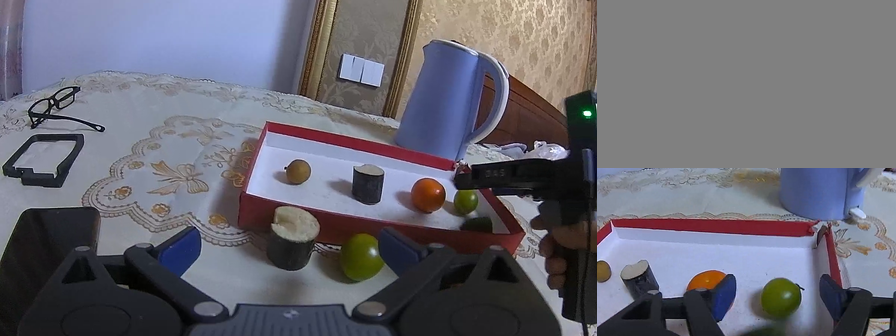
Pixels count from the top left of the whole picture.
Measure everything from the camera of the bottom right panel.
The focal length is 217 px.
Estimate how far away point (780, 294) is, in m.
0.164
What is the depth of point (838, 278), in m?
0.176
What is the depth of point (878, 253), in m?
0.252
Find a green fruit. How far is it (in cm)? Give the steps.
Pixel: (781, 296)
Opposite edges: (762, 289), (798, 307)
Size in pixels = √((798 − 762)² + (307 − 289)²) = 40 px
Actual size ≈ 3.3 cm
Distance from the camera = focal length × actual size ÷ size in pixels = 217 × 3.3 ÷ 40 = 17.9 cm
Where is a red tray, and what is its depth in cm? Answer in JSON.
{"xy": [711, 223], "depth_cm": 25.6}
